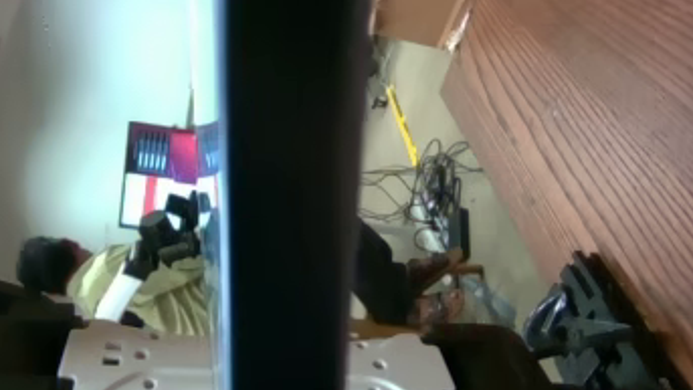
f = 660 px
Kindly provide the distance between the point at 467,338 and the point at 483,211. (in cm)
211.0 cm.
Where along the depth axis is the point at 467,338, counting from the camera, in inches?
14.9 in.
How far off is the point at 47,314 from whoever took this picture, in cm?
32.2 cm.
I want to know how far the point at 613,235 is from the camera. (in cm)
49.8 cm.
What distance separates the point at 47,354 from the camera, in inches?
12.1 in.
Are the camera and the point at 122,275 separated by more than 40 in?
Yes.
